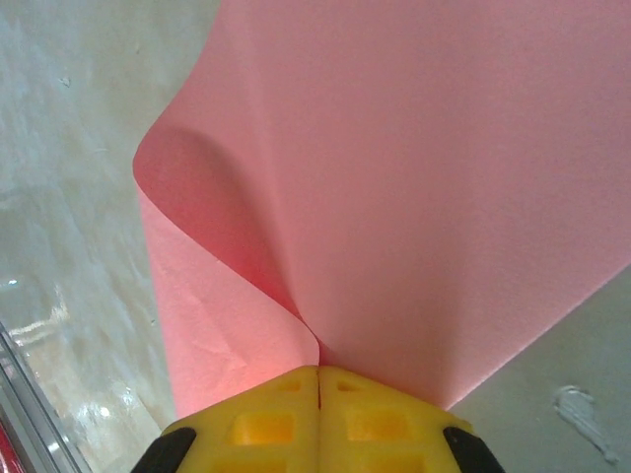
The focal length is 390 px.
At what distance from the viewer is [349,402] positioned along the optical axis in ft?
0.237

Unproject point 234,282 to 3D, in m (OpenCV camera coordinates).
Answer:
(-0.022, 0.011, 0.104)

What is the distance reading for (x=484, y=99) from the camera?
0.063m

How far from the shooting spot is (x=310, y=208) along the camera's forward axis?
8.6cm

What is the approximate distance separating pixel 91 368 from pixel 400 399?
0.518ft

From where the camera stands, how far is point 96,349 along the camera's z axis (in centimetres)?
16.8

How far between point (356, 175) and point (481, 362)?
0.043m

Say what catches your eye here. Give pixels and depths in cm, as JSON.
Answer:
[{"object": "sheet", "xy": [414, 197], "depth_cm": 7.3}]

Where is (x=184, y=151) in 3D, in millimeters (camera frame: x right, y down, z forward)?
(-37, -25, 108)

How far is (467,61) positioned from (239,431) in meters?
0.075

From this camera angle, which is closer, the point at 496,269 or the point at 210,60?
the point at 496,269

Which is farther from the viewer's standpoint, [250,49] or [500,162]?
[250,49]

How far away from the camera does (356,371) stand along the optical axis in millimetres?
87

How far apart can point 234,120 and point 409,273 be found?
5.6cm

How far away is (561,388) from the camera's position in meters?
0.064

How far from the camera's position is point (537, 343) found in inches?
2.56

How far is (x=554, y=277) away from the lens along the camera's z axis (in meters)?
0.062

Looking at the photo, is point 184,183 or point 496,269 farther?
point 184,183
